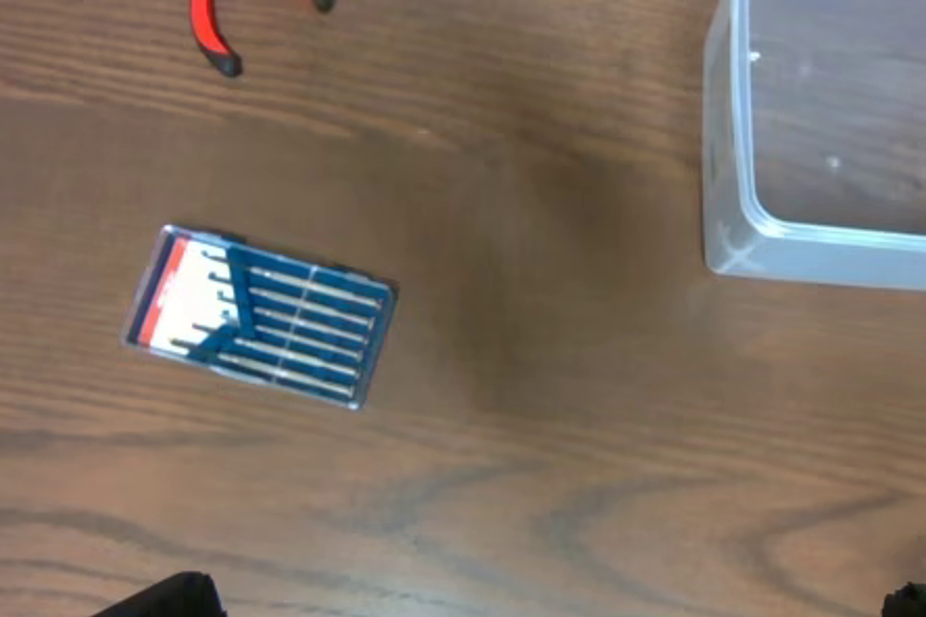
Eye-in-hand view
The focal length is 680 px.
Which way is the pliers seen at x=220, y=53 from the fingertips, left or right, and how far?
Looks like 19.5 cm to the left.
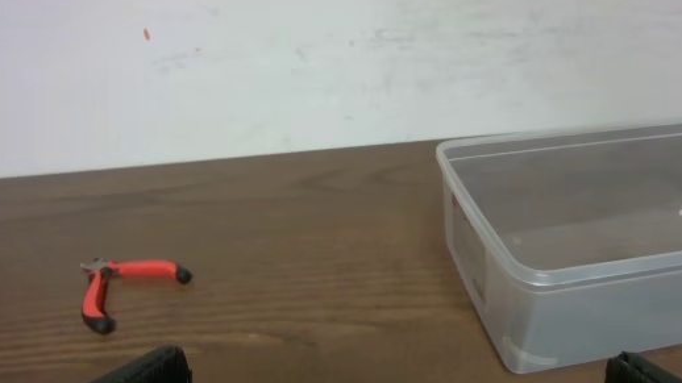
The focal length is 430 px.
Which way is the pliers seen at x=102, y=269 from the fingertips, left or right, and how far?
Looks like 26.6 cm to the left.
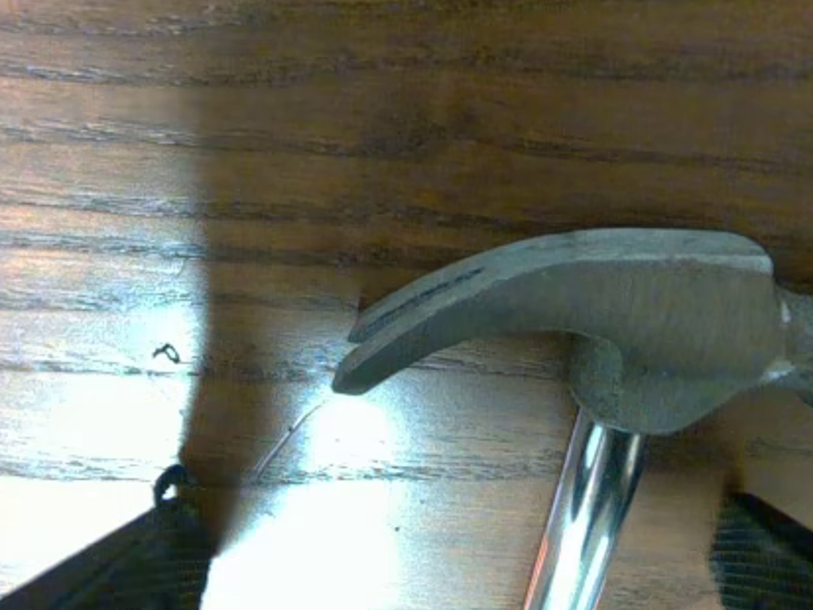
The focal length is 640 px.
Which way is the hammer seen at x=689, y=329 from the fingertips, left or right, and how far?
Looks like 2.6 cm to the right.
